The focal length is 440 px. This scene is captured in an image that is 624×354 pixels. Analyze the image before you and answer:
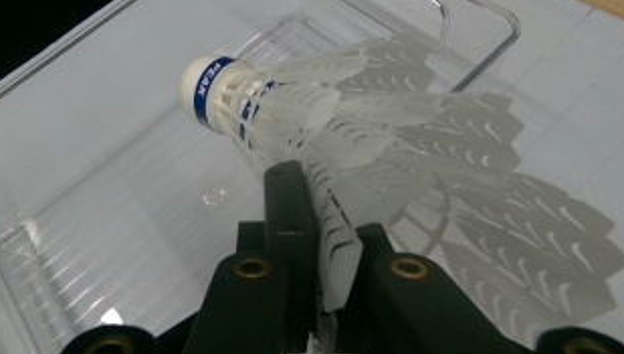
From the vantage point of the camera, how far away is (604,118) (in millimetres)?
243

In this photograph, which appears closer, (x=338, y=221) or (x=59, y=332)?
(x=338, y=221)

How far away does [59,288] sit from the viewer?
22.9cm

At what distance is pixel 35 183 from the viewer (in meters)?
0.27

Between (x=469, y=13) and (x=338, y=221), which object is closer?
(x=338, y=221)

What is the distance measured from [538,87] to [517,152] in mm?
45

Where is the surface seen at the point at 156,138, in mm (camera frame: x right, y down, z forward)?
(-98, -24, 270)

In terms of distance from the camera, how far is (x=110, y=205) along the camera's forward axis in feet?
0.82

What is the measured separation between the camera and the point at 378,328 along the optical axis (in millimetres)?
72

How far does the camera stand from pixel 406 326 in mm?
62

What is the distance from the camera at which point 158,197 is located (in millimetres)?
249

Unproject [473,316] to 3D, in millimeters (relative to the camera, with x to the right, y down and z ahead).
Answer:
(23, 20, 63)

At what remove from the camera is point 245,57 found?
29.2 cm

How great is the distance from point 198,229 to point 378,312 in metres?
0.18

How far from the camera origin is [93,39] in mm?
322

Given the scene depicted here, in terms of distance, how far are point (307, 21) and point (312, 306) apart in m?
0.25

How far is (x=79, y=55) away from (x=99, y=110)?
61 mm

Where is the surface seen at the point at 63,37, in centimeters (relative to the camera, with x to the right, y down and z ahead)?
(-20.2, -11.4, 34.0)

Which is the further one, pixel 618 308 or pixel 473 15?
pixel 473 15

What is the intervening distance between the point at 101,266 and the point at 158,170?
0.208 ft

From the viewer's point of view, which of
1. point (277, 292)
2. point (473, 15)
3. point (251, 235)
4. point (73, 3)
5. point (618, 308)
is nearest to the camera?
point (277, 292)

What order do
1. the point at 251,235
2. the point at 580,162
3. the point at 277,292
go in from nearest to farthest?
the point at 277,292, the point at 251,235, the point at 580,162

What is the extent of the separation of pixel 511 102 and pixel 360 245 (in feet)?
0.68
